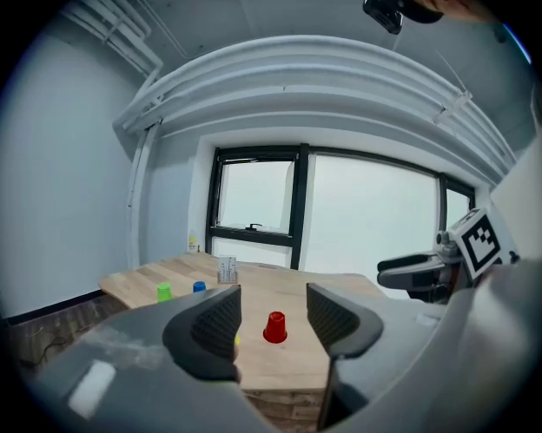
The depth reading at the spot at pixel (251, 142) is 117.7 cm.
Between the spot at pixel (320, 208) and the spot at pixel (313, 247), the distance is 36.6 cm.
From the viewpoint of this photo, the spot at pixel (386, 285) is 13.8 cm away.
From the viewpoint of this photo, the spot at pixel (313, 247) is 115.8 cm away.
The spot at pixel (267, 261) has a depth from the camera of 124.4 cm.
